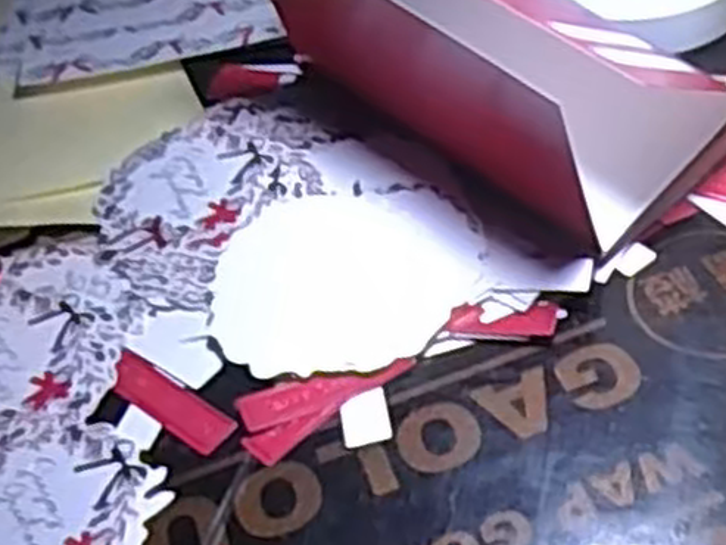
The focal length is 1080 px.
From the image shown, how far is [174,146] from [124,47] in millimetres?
106

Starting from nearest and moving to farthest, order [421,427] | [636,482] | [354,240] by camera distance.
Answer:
[636,482]
[421,427]
[354,240]

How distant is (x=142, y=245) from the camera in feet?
1.416

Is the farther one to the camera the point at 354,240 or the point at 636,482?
the point at 354,240

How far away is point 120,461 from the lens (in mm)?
370

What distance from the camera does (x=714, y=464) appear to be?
1.061 ft

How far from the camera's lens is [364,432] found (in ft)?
1.179

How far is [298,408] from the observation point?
371mm

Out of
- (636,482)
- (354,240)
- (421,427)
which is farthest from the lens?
(354,240)

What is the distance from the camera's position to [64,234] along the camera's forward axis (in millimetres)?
464

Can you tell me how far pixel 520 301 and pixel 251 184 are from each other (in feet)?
0.403

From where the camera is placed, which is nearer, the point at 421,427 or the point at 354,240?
the point at 421,427

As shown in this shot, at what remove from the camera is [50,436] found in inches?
15.09

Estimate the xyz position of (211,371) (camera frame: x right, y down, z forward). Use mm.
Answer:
(-52, 35, 388)

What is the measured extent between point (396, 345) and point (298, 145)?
0.385ft

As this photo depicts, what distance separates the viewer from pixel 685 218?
1.326 ft

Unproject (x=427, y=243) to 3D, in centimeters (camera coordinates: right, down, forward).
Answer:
(2.4, -1.1, 40.0)

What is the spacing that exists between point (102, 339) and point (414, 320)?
11.5cm

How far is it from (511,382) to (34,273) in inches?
7.69

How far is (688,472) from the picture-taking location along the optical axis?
32.3 centimetres

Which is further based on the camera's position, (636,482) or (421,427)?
(421,427)

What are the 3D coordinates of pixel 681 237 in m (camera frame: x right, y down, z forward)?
(0.120, -0.014, 0.397)

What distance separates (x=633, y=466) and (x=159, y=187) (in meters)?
0.224
